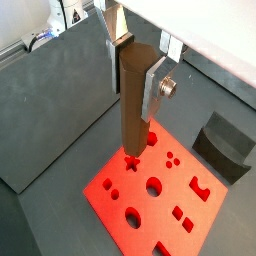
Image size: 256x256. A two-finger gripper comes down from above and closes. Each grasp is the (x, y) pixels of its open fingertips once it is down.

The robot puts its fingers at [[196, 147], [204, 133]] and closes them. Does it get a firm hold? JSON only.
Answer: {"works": false, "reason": "off_balance"}

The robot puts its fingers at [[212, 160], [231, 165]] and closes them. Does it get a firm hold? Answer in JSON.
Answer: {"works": false, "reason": "slips"}

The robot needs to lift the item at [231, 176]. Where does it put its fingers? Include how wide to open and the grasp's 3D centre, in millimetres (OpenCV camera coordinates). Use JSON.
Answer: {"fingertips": [[224, 178], [228, 153]], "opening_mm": 57, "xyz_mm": [249, 67, 382]}

